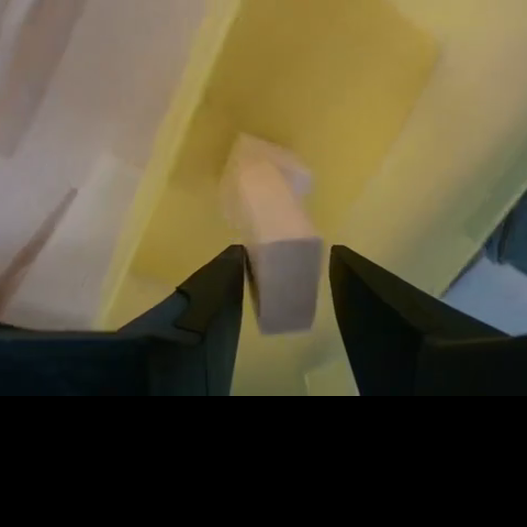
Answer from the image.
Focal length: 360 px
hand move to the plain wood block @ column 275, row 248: 0.006m to the left, 0.013m up, 0.015m back.
